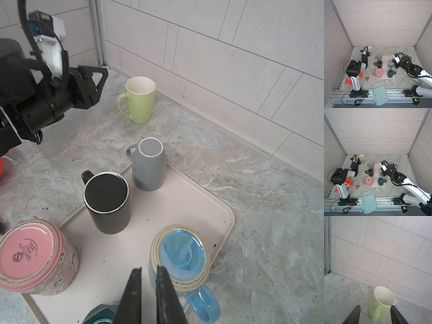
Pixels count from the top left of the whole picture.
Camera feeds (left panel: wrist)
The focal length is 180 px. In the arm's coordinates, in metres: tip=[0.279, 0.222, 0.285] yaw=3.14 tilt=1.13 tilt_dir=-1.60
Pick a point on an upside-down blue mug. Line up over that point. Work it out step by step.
Upside-down blue mug: pixel (181, 255)
Going straight down, the gripper lands at: (139, 313)
Offset right in the image ≈ 0.056 m
Offset up in the image ≈ 0.054 m
Image right, in the arm's axes = (cos(yaw), sin(yaw)) = (cos(3.14), sin(3.14)) = (-1.000, 0.002)
Image up, in the arm's axes = (-sin(yaw), cos(yaw)) = (-0.002, -1.000)
Move = offset right · image right + offset up · image up = 0.056 · (-1.000, 0.002) + 0.054 · (-0.002, -1.000) = (-0.056, -0.054) m
Target = tip + move = (0.279, 0.222) + (-0.056, -0.054) = (0.223, 0.168) m
Distance to move = √((-0.056)² + (-0.054)²) = 0.078 m
Lined up to begin with (within 0.02 m)? 0.078 ≥ 0.02, so no
